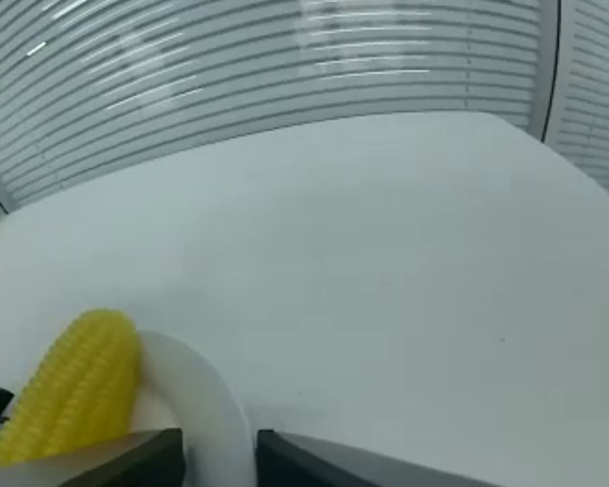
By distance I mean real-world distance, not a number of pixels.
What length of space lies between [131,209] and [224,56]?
0.866 ft

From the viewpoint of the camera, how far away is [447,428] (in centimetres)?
10.2

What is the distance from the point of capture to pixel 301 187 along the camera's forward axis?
27.4cm

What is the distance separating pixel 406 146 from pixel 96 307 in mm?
357

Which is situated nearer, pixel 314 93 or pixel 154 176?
pixel 154 176

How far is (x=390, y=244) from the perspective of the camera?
0.654 feet

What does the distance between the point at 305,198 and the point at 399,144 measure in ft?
0.520

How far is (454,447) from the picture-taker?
0.096 meters

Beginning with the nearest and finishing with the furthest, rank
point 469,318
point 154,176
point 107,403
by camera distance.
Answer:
1. point 107,403
2. point 469,318
3. point 154,176

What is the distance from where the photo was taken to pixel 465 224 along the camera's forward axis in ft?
0.706

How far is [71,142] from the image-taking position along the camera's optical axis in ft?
1.228

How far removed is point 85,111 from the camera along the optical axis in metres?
0.356

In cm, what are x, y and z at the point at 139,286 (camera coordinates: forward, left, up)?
(17.7, 11.9, -2.9)

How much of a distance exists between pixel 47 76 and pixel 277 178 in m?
0.422

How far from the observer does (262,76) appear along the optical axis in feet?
1.302

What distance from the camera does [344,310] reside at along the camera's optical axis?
0.155 m

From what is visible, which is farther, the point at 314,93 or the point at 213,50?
the point at 314,93

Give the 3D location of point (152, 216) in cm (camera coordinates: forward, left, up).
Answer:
(25.8, 15.2, 3.2)

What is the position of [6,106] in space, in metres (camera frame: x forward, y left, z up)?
(0.298, 0.486, 0.283)

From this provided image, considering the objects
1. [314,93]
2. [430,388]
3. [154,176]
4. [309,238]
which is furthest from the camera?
[314,93]

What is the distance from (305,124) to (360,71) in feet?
0.382

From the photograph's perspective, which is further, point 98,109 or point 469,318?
point 98,109

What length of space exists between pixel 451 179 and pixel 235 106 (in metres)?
0.314
